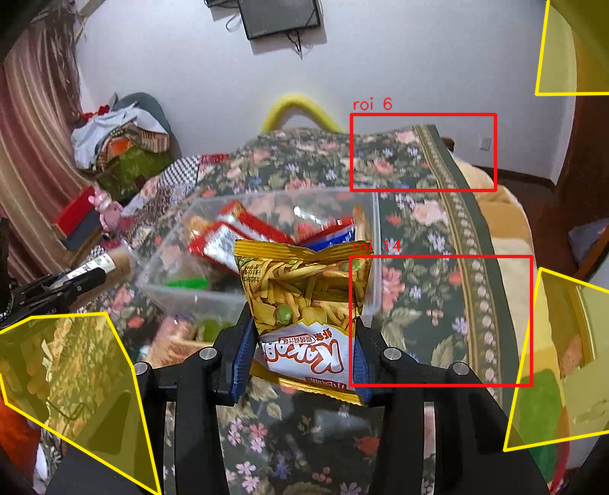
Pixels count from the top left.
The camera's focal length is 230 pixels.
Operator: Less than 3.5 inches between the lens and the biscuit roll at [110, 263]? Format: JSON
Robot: {"answer": false}
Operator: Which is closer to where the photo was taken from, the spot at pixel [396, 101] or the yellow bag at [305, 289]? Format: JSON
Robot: {"answer": "yellow bag at [305, 289]"}
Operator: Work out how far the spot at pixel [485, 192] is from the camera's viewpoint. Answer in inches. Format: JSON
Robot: {"answer_in": 11.0}
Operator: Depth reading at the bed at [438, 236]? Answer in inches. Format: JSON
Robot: {"answer_in": 10.3}
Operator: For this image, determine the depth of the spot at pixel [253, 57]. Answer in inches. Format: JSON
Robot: {"answer_in": 37.9}
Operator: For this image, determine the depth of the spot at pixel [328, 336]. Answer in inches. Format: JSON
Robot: {"answer_in": 3.7}
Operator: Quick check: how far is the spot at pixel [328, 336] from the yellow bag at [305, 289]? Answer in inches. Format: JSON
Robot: {"answer_in": 0.9}
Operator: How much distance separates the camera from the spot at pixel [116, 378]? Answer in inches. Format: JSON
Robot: {"answer_in": 8.3}
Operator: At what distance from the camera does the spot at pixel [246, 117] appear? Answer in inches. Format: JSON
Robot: {"answer_in": 49.5}
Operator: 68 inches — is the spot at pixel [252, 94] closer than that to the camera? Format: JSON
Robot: {"answer": true}
